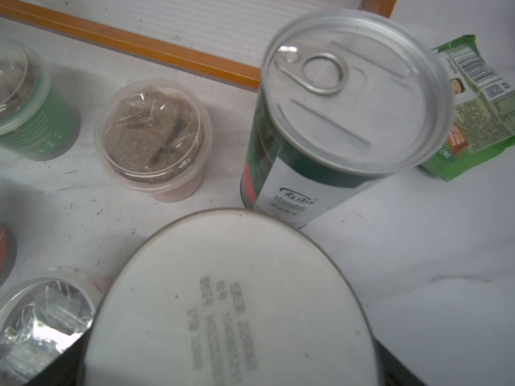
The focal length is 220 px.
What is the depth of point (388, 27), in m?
0.093
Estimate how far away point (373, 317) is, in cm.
16.7
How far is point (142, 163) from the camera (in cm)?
14.7
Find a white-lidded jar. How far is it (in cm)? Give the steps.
Position in the image: (153, 134)
Edge pixels: (101, 113), (207, 158)
Size in pixels = √((207 - 101)² + (158 - 113)²) = 115 px
True size ≈ 8.2 cm
Depth = focal length · true size / size in pixels = 220 · 8.2 / 115 = 15.7 cm
